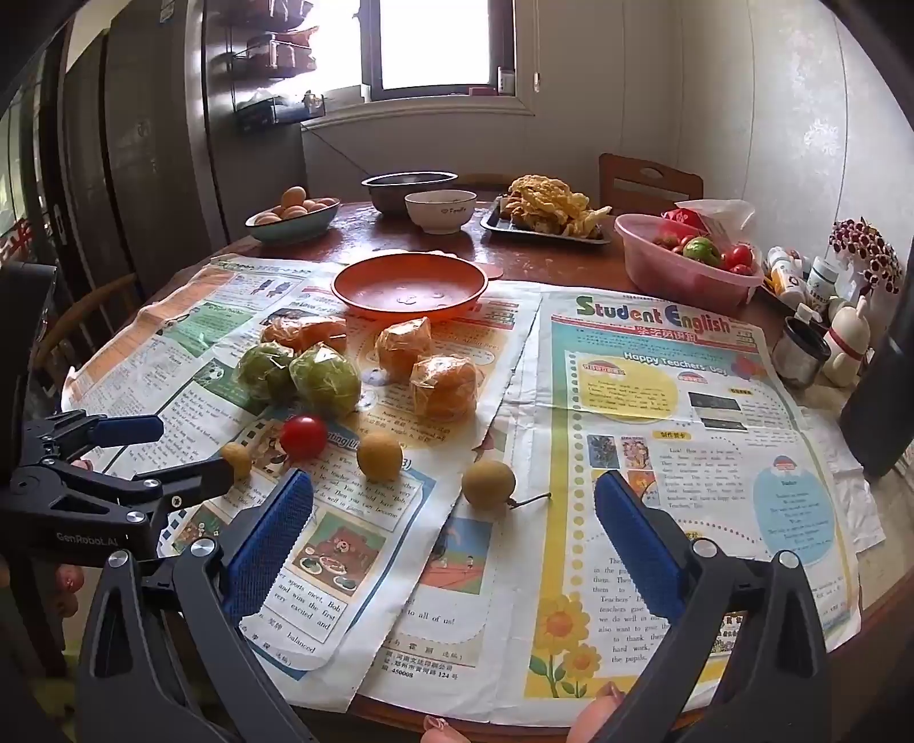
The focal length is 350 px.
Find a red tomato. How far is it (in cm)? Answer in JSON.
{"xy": [303, 437], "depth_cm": 19.0}
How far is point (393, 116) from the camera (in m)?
1.056
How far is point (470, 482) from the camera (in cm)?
17.0
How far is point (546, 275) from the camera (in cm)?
39.9
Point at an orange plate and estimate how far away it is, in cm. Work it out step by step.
Position in the image: (395, 287)
Opposite edges: (332, 289), (487, 285)
Apparent span = sqrt((487 - 332)^2 + (289 - 285)^2) = 155 px
Physical span ≈ 15.3 cm
Distance = focal length * physical span / apparent span = 350 * 15.3 / 155 = 34.5 cm
